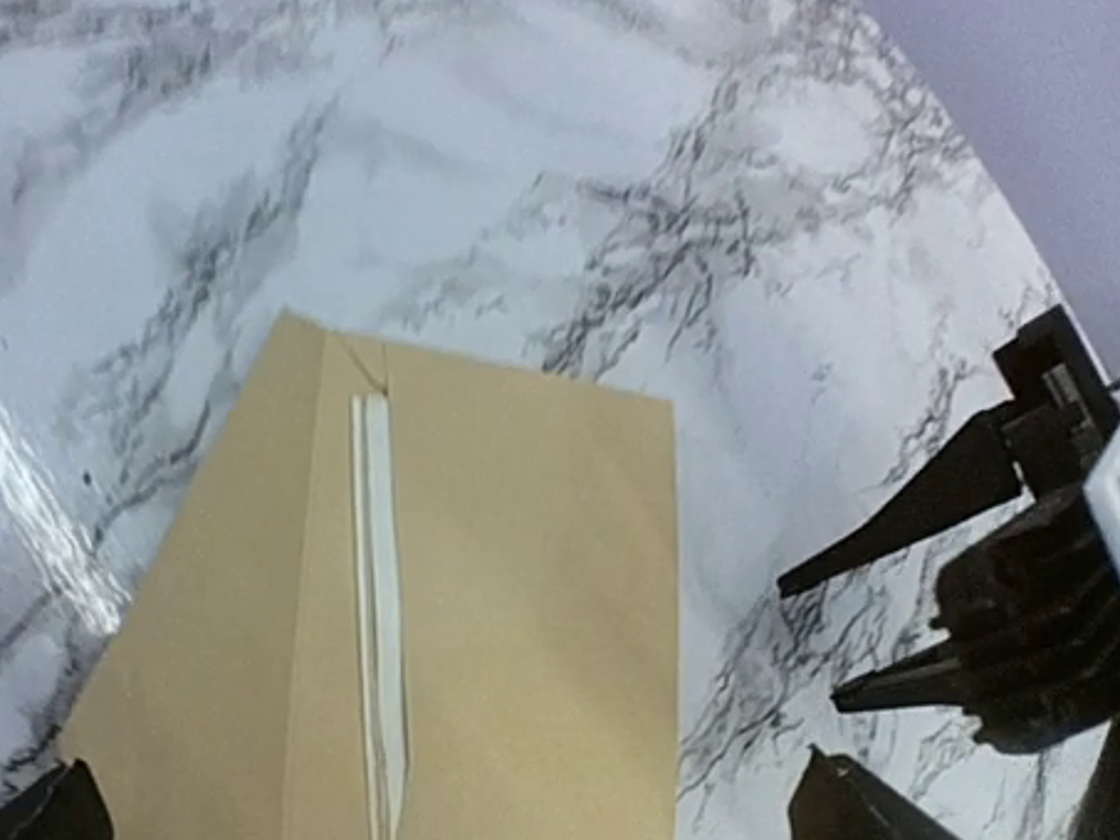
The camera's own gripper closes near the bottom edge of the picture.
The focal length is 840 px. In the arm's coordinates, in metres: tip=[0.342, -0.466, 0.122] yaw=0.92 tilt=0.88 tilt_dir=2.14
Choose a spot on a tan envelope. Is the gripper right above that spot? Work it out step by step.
Tan envelope: pixel (221, 717)
Spot straight below the gripper: (287, 766)
Error right in the picture: about -0.016 m
Error up in the picture: about 0.011 m
Picture right, in the arm's axes = (cos(yaw), sin(yaw)) = (cos(0.92), sin(0.92)) = (0.606, 0.796)
Picture up, in the arm's axes = (-sin(yaw), cos(yaw)) = (-0.796, 0.606)
Move = error right * picture right + error up * picture up = -0.016 * (0.606, 0.796) + 0.011 * (-0.796, 0.606) = (-0.018, -0.006) m
New position = tip + move = (0.342, -0.466) + (-0.018, -0.006) = (0.324, -0.472) m
Length of the move = sqrt((-0.018)^2 + (-0.006)^2) = 0.019 m
Lined up (within 0.02 m)? 0.019 < 0.02, so yes
